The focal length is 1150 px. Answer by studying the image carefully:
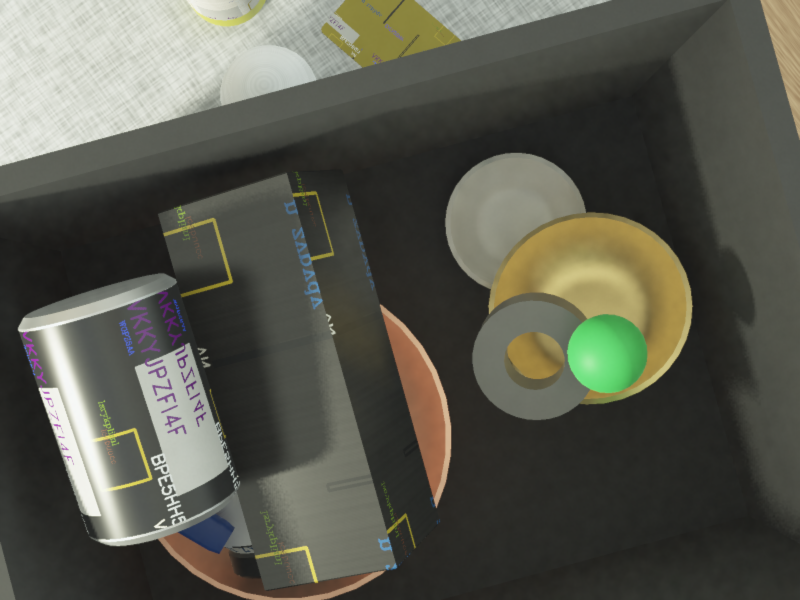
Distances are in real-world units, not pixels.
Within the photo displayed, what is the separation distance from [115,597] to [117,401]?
194 mm

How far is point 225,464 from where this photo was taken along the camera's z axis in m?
0.536

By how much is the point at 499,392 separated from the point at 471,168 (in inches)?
6.80

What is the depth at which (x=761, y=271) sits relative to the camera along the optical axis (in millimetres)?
569

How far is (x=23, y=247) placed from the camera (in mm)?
653

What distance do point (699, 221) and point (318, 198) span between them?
229 mm

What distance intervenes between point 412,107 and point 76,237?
9.51 inches

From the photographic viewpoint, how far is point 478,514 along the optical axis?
2.370ft

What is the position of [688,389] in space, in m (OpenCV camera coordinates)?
(0.181, 0.056, 0.724)

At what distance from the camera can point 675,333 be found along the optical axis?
2.098ft

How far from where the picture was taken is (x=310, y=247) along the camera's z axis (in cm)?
54.0

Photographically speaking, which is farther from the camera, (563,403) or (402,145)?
(402,145)

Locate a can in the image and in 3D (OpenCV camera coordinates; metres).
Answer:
[131,409], at (-0.117, 0.048, 0.504)

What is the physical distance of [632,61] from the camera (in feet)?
1.983

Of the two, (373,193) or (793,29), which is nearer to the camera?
(373,193)

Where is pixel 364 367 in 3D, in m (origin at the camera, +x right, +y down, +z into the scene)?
(-0.017, 0.033, 0.565)

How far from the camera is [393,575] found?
722mm

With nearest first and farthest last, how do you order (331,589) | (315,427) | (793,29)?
(315,427)
(331,589)
(793,29)
